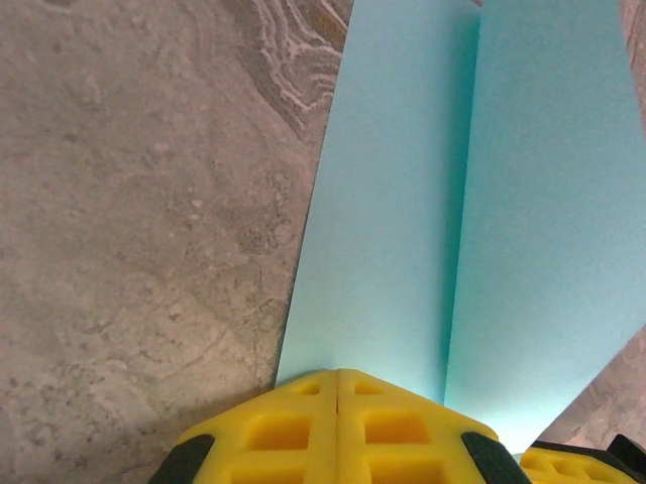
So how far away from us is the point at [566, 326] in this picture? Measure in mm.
about 94 millimeters
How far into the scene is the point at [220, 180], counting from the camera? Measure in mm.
about 69 millimeters
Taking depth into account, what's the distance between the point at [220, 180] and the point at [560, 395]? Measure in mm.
about 104 millimeters
